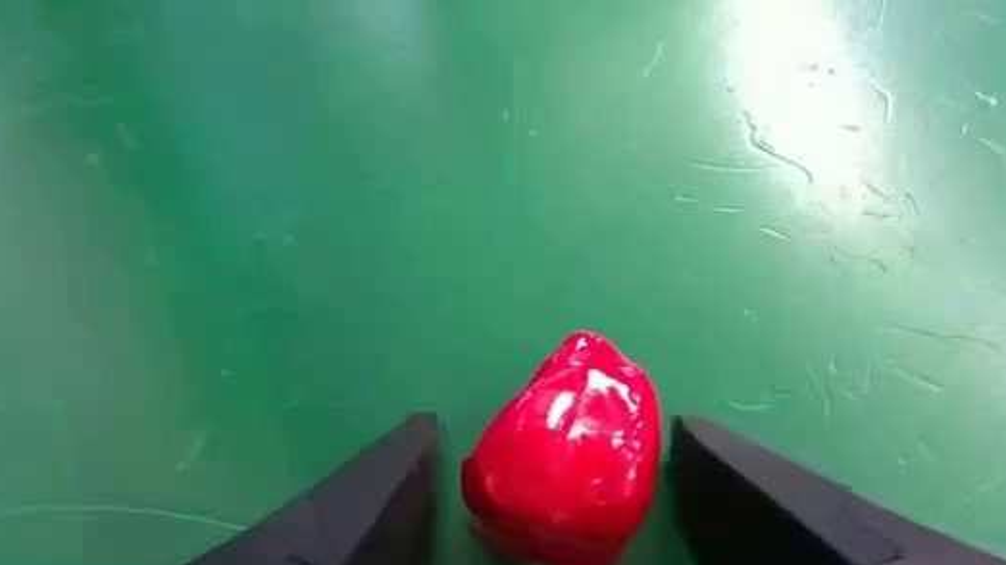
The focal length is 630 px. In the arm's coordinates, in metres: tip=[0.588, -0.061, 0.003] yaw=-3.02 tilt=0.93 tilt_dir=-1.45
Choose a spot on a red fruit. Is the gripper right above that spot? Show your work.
Red fruit: at (568, 458)
Going straight down, the gripper lands at: (575, 454)
Offset right in the image ≈ -0.003 m
Offset up in the image ≈ -0.011 m
Image right, in the arm's axes = (cos(yaw), sin(yaw)) = (cos(-3.02), sin(-3.02)) = (-0.993, -0.121)
Image up, in the arm's axes = (-sin(yaw), cos(yaw)) = (0.121, -0.993)
Move = offset right × image right + offset up × image up = -0.003 × (-0.993, -0.121) + (-0.011) × (0.121, -0.993) = (0.002, 0.011) m
New position = tip + move = (0.588, -0.061) + (0.002, 0.011) = (0.590, -0.050) m
Length of the move = √(0.002² + 0.011²) = 0.011 m
Lined up (within 0.02 m)? 0.011 < 0.02, so yes
